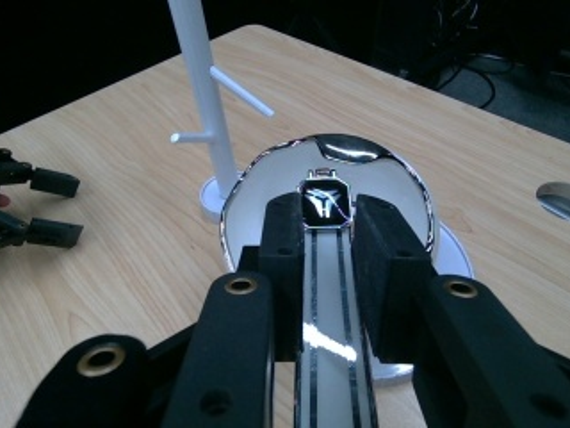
Prompt: How much farther than the wristwatch at (323, 268) is the surface at (544, 25) from the camera? Give it in millimeters.
Response: ~1231 millimetres

Prompt: How much farther than the surface at (547, 213) is the surface at (417, 120) from the camera? Give it in millimeters.
Response: ~102 millimetres

Prompt: How much farther than the surface at (271, 143) is the surface at (556, 90) from the camera? Give it in millimeters.
Response: ~1120 millimetres

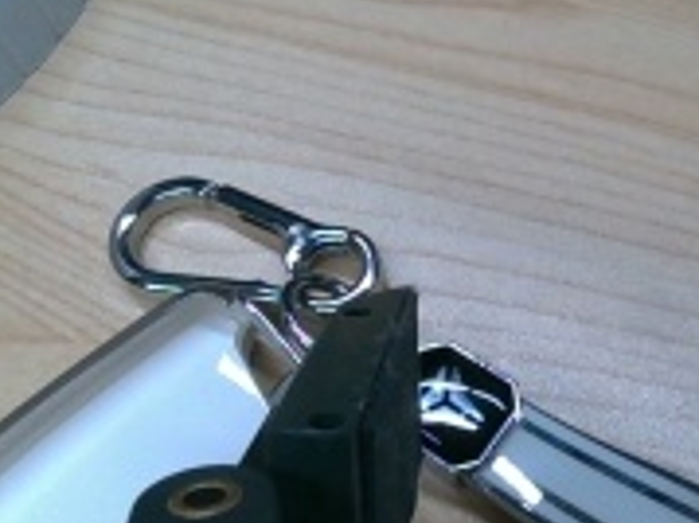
Prompt: How much farther than the car key at (111, 466) is the surface at (228, 138) from the camera? Give it in millimeters.
Response: ~38 millimetres

Prompt: How much farther than the surface at (443, 482) is the silver carabiner clip at (240, 236) from the camera? Give it in millimeters.
Response: ~26 millimetres

Prompt: How much farther than the surface at (657, 263) is the surface at (451, 5) from the camera? Give it in millimeters.
Response: ~33 millimetres

